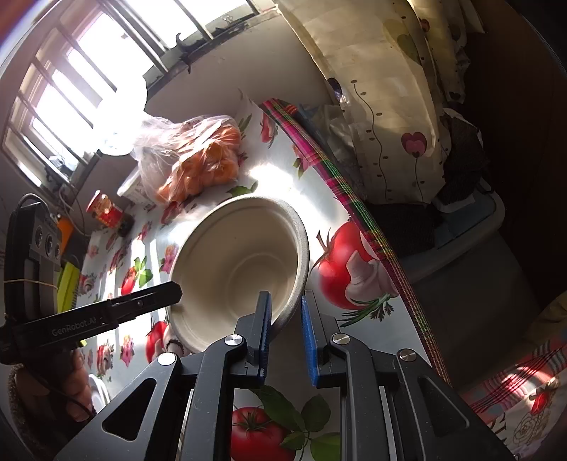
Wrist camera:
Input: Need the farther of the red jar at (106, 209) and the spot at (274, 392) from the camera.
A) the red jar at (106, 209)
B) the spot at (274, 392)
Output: A)
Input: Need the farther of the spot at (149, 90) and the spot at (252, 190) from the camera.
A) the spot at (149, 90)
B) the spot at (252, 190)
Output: A)
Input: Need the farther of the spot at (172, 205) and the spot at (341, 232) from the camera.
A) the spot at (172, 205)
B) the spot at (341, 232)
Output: A)
